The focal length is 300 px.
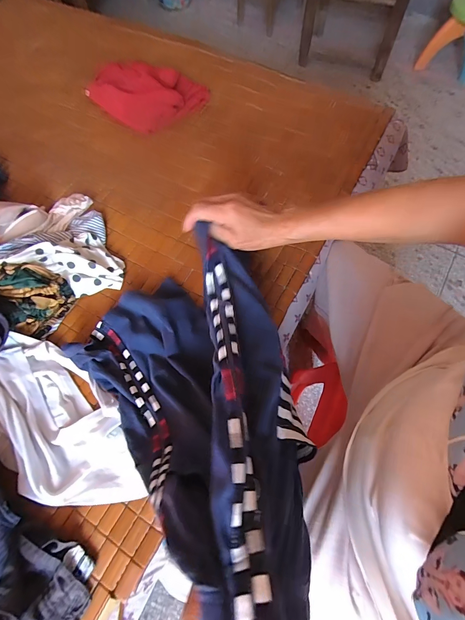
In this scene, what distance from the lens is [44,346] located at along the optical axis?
0.501 m

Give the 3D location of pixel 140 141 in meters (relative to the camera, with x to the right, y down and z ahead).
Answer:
(-0.209, -0.385, 0.690)

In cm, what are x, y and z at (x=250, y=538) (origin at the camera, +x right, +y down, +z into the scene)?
(1.2, 15.3, 20.1)

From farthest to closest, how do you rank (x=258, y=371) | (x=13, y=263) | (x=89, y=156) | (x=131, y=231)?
(x=89, y=156) > (x=131, y=231) > (x=13, y=263) > (x=258, y=371)

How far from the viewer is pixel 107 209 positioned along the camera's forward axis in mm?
631

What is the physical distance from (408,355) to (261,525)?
11.02 inches

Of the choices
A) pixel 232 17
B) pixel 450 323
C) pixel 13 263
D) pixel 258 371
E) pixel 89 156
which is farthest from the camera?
pixel 232 17

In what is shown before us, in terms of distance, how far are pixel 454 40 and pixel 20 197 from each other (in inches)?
73.72

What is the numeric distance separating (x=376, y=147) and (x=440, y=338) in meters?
0.470

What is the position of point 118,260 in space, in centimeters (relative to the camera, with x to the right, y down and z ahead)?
(-21.5, -9.4, 57.1)

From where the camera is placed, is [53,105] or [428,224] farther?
[53,105]

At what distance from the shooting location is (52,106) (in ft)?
2.551

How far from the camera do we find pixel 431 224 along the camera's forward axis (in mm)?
324

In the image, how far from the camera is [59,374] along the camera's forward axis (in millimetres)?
497

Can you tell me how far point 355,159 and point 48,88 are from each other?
79.3cm

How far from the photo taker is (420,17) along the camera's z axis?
1422 millimetres

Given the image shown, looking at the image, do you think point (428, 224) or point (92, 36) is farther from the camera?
point (92, 36)

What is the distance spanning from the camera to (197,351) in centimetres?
46.3

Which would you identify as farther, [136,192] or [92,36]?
[92,36]

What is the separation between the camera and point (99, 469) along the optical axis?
44.2cm

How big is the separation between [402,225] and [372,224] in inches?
1.22

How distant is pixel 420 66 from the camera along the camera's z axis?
4.474 feet

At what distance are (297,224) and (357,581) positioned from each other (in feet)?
1.252
